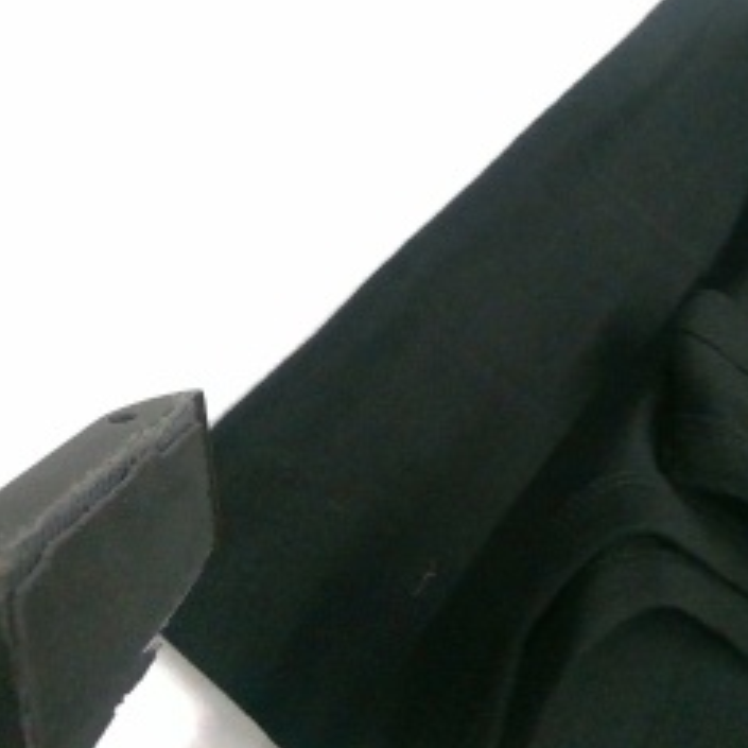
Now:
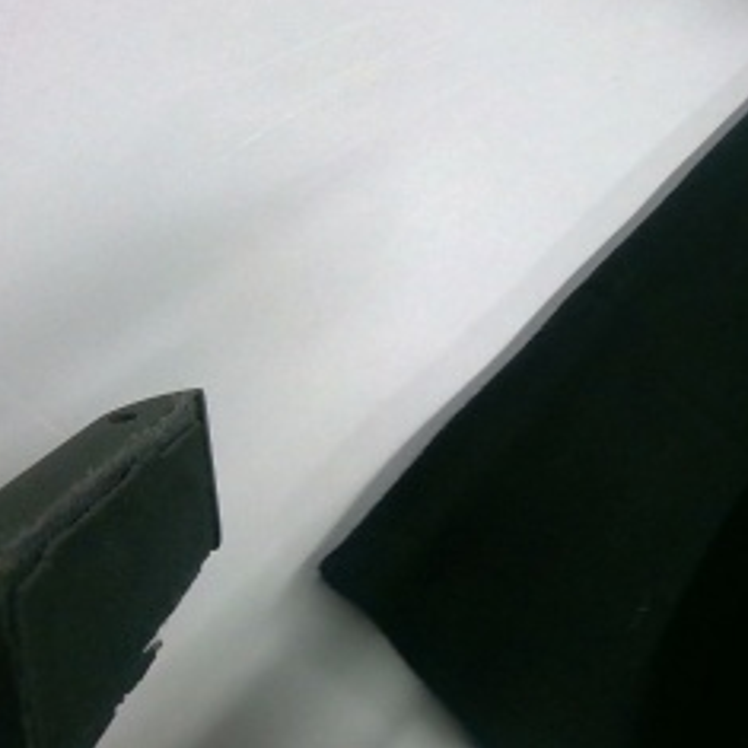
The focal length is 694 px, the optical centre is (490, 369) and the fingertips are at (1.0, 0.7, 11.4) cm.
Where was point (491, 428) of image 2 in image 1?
[276, 412]
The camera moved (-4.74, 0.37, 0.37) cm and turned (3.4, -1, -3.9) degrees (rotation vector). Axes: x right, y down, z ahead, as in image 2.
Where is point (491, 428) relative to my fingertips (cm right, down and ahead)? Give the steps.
In image 1: (276, 412)
Lens distortion: small
Corrected for the turn = (276, 412) rotated by (-3.4, 1, 3.9) degrees = (284, 439)
Parallax in x = 284 − 491 = -207 px
Pixels from centre = 284 − 490 = -206 px
Depth = (focal length × move right − pixels from centre × move ahead) / parallax = (694 × (-4.74) − (-206) × 0.37) / (-207) = (-3289.56 − (-76.22)) / (-207) = -3213.34 / (-207) = 15.5 cm
Right of the camera = (x − centre x) × depth / focal length = (491 − 490) × 15.5 / 694 = 0.0 cm
Down from the camera = (y − centre y) × depth / focal length = (428 − 369) × 15.5 / 694 = 1.3 cm
Offset = (right, down, depth) − fingertips = (0.0, 1.3, 15.5) − (1.0, 0.7, 11.4) = (-1.0, 0.6, 4.1) cm
Between the fingers? no
